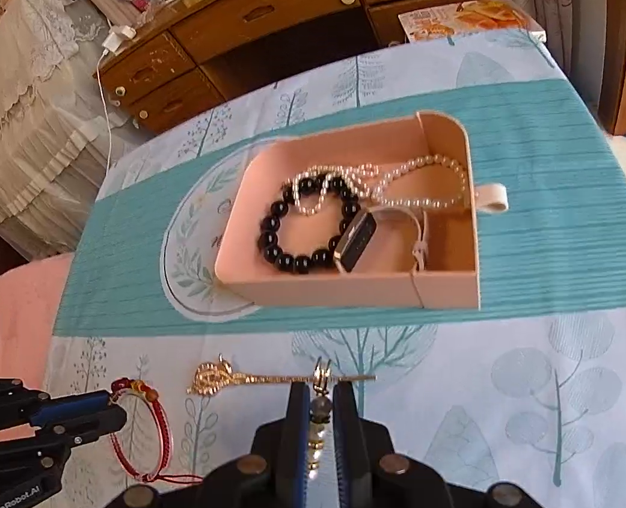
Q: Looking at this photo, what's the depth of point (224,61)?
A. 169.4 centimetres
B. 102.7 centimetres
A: B
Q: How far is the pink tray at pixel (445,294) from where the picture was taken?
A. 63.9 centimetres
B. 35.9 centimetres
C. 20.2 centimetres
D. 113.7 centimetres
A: C
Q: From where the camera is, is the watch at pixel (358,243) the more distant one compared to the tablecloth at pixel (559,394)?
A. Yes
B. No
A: A
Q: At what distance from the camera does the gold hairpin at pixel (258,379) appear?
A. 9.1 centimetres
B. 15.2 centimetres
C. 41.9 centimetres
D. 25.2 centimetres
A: D
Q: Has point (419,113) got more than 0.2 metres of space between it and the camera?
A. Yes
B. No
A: A
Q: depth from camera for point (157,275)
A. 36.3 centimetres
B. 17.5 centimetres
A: A
